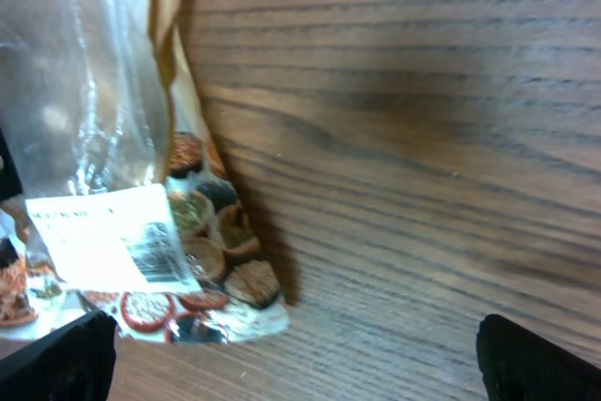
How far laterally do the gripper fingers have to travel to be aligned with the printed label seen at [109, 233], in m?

I'd say 0.071m left.

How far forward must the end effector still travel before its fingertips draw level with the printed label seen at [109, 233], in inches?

1.6in or so.

